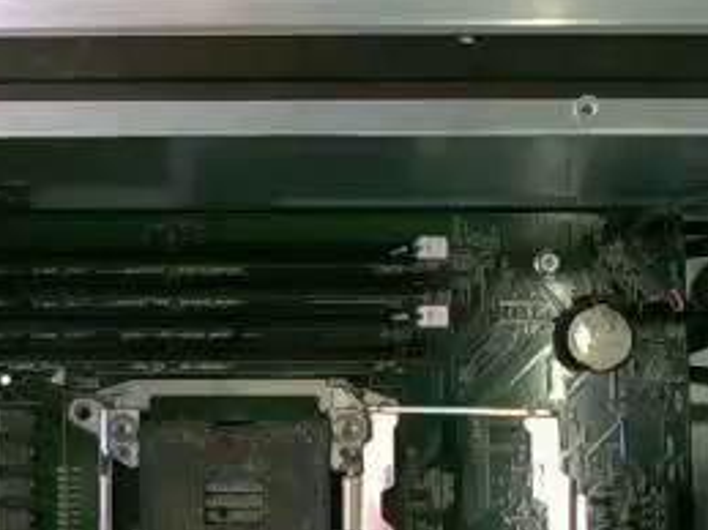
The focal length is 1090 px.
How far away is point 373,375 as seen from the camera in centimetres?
34.6

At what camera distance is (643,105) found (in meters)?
0.208

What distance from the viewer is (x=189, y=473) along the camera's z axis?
1.088 ft

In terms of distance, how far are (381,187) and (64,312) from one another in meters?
0.105

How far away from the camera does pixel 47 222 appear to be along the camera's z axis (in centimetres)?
33.4

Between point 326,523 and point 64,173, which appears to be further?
point 326,523

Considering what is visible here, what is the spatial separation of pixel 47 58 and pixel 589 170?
0.159 meters

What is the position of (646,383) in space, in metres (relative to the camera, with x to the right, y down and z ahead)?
(0.090, 0.038, 0.360)

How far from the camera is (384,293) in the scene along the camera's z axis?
1.134 ft

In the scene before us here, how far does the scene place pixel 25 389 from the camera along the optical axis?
328 mm

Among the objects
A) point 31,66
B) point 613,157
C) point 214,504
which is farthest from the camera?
point 214,504

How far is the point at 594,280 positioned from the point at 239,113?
7.57 inches

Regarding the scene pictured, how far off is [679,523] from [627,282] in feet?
0.249

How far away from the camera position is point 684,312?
0.359m

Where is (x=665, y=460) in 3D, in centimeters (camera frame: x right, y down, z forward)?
(9.5, 6.1, 35.9)

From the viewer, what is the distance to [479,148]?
272 mm

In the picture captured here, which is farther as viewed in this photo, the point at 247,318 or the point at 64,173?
the point at 247,318

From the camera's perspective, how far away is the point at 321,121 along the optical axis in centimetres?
20.0

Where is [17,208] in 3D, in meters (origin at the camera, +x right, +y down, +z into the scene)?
(-0.106, -0.018, 0.333)

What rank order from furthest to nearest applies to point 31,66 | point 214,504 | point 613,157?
1. point 214,504
2. point 613,157
3. point 31,66

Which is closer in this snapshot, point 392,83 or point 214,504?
point 392,83

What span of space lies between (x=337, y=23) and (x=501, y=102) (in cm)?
18.5
